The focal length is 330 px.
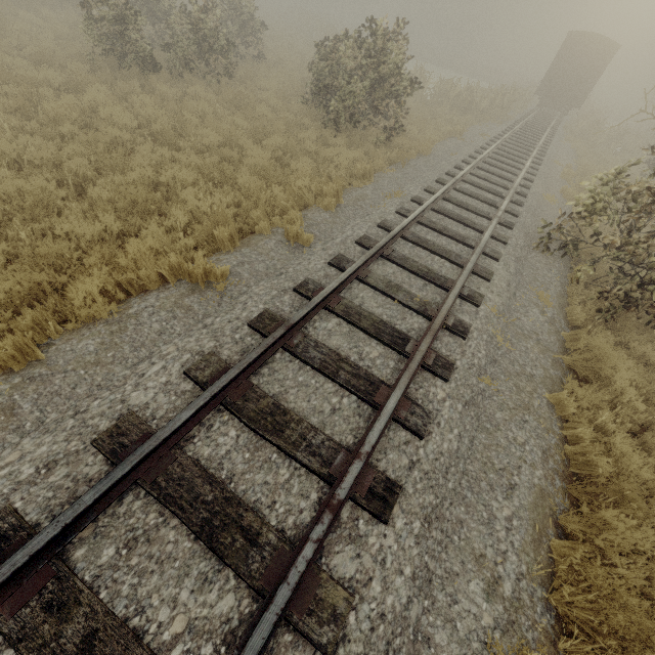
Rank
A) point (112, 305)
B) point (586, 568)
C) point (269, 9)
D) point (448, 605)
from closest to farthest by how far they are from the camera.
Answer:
point (448, 605) < point (586, 568) < point (112, 305) < point (269, 9)

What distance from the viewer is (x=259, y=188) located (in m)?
7.49

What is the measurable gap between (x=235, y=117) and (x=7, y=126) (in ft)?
18.5

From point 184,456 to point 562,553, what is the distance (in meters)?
3.86

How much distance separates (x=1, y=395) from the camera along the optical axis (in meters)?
3.13

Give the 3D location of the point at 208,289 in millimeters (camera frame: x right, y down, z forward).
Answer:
(-1719, -553, 4723)

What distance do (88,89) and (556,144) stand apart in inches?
865

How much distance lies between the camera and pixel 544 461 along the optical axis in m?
4.01

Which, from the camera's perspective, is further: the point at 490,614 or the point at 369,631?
the point at 490,614

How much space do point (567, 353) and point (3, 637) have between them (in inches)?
283

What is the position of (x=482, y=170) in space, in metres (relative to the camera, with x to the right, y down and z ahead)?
(5.43, -5.50, 11.47)

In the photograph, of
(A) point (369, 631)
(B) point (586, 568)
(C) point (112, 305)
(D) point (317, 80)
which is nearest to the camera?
(A) point (369, 631)

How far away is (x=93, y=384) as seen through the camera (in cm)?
340

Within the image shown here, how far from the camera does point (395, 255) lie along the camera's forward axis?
20.0ft

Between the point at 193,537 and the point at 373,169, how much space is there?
9.88m

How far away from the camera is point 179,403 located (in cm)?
330

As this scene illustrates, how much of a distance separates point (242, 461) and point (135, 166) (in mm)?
6982

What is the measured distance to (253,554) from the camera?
99.7 inches

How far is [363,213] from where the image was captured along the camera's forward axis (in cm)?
749

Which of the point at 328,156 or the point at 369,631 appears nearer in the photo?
the point at 369,631

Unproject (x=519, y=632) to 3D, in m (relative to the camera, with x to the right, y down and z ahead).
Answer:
(1.61, 2.56, 2.75)

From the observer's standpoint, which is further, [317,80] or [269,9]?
[269,9]

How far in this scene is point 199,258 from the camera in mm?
4512
